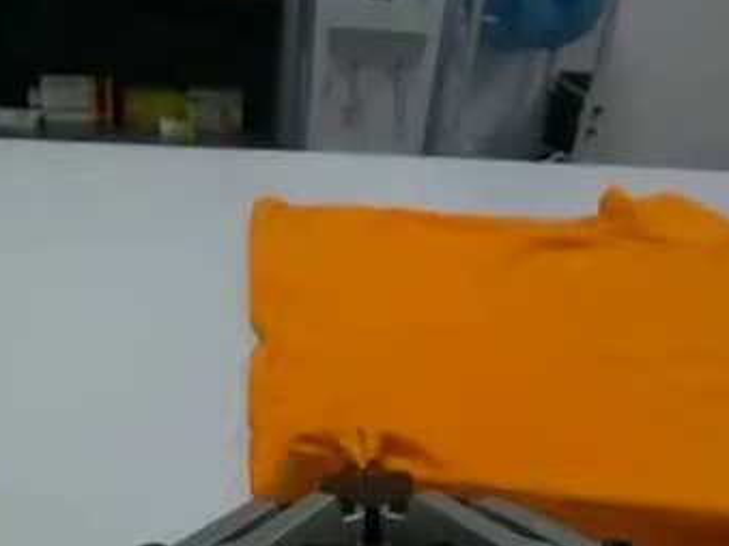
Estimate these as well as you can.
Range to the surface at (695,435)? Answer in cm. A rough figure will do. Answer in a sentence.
The surface at (695,435) is at a depth of 38cm.

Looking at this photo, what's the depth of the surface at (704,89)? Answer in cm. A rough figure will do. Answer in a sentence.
The surface at (704,89) sits 224cm from the camera.

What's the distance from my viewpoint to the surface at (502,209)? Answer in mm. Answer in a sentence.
Looking through the camera, the surface at (502,209) is about 666mm away.

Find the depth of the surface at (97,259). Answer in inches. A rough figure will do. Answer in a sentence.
Along the camera's viewing axis, the surface at (97,259) is 19in out.

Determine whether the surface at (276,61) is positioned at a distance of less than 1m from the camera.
no

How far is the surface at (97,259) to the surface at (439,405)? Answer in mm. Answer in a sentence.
The distance separating the surface at (97,259) and the surface at (439,405) is roughly 267mm.

